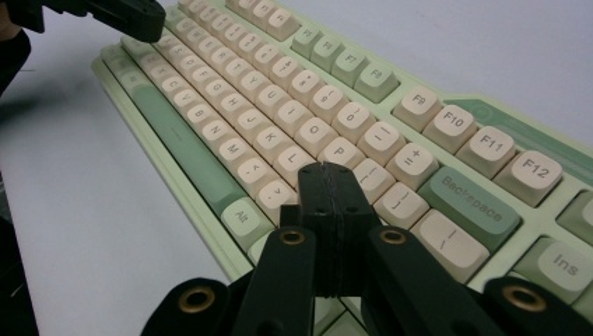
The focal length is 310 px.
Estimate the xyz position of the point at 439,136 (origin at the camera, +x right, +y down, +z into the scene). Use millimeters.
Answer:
(67, -15, 142)

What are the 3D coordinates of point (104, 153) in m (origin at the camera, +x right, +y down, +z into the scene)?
(-0.139, -0.010, 0.219)

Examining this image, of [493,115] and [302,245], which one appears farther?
[493,115]

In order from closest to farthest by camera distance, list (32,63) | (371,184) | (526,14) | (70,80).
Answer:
1. (371,184)
2. (526,14)
3. (70,80)
4. (32,63)

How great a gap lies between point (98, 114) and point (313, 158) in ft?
0.63

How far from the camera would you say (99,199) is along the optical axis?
197 mm

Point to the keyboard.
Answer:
(280, 90)

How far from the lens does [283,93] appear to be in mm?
177

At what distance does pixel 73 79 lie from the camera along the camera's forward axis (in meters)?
0.28

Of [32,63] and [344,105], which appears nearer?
[344,105]

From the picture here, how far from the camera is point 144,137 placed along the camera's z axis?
7.43 inches

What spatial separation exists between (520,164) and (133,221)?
0.665 ft

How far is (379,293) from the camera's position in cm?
6.6

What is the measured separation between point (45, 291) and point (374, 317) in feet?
0.63

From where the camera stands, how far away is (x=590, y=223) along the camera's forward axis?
11.0cm

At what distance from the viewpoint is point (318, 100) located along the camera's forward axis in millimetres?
167

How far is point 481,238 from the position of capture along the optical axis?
0.389 ft

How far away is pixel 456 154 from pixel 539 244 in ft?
0.15
